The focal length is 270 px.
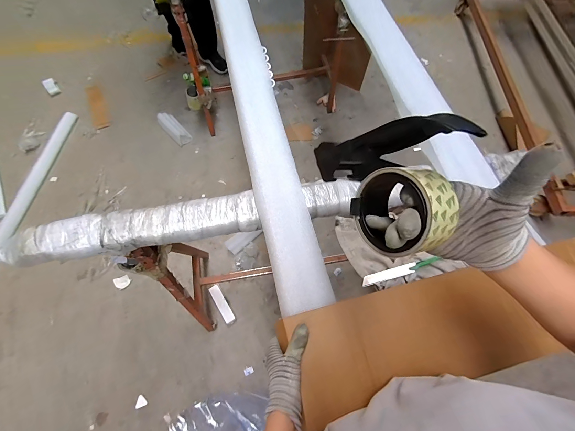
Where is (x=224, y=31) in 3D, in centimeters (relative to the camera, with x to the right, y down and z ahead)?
(-18.0, -52.7, 77.5)

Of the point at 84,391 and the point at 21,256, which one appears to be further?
the point at 84,391

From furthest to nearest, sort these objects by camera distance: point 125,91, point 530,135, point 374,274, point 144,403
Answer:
point 125,91 → point 530,135 → point 144,403 → point 374,274

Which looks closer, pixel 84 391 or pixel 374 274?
pixel 374 274

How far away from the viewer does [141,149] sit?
1762 mm

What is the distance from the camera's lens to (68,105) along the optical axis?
1.856 metres

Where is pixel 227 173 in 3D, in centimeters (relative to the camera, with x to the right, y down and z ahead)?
(-36.8, -26.0, 166.8)

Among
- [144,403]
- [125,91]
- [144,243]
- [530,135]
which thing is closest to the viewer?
[144,243]

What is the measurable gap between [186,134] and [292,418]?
5.534 feet

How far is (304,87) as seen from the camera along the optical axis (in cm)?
193.4

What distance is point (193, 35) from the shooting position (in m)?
1.807

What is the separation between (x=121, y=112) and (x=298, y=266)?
1968 mm

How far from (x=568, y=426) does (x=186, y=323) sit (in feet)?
4.255

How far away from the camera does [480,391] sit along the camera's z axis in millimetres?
276

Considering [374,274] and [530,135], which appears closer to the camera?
[374,274]

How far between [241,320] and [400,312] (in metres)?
0.991

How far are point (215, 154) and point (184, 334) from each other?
1.043 meters

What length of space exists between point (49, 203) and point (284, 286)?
1.682 meters

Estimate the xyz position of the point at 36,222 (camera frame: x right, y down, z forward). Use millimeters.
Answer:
(-1317, 37, 1423)

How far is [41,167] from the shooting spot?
1.676 m

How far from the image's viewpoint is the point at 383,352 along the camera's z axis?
0.451 m

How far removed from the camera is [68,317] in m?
1.322

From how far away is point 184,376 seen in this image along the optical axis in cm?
120.2
